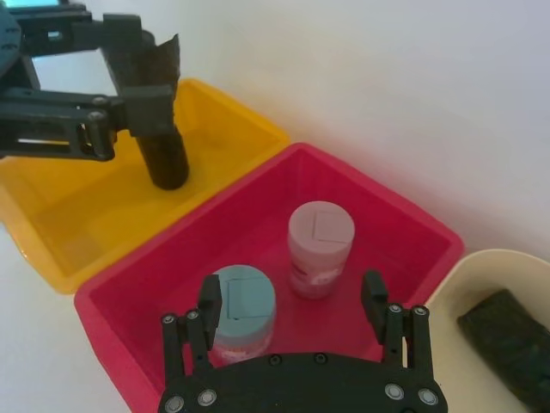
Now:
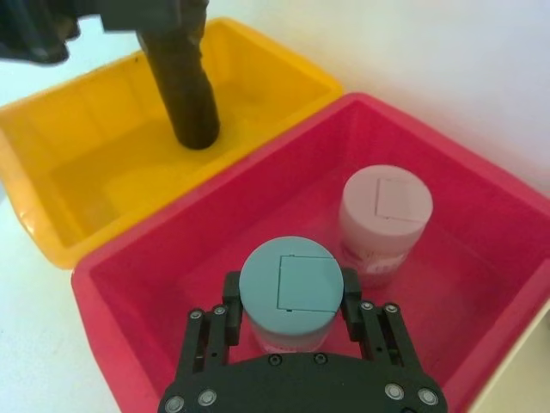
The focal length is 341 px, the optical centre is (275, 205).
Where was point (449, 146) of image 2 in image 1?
[370, 184]
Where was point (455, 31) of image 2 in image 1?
[370, 98]
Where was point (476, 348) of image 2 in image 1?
hidden
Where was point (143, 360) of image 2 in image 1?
[136, 361]
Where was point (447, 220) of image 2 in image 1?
[375, 241]
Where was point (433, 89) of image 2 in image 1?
[360, 139]
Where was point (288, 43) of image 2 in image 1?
[245, 98]
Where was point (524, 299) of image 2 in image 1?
[419, 295]
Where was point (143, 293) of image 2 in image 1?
[129, 314]
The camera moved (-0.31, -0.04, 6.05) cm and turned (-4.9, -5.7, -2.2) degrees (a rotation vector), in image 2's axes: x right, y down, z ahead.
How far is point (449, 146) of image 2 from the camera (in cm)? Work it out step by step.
Match in image 1: (370, 184)
Lens distortion: small
Without the rotation = (370, 184) rotated by (4.9, 5.7, 2.2) degrees = (410, 158)
Disparity in x = 410 - 449 = -39 px
Pixels from centre = 410 - 275 = 135 px
Depth = (focal length * move right - pixels from centre * move ahead) / disparity = (341 * (-0.31) - 135 * 6.05) / (-39) = (-105.71 - 816.75) / (-39) = -922.46 / (-39) = 23.7 cm
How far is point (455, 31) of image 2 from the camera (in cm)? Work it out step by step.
Match in image 1: (370, 98)
Lens distortion: small
Without the rotation = (370, 98) rotated by (4.9, 5.7, 2.2) degrees = (416, 65)
Disparity in x = 416 - 455 = -39 px
Pixels from centre = 416 - 275 = 141 px
Depth = (focal length * move right - pixels from centre * move ahead) / disparity = (341 * (-0.31) - 141 * 6.05) / (-39) = (-105.71 - 853.05) / (-39) = -958.76 / (-39) = 24.6 cm
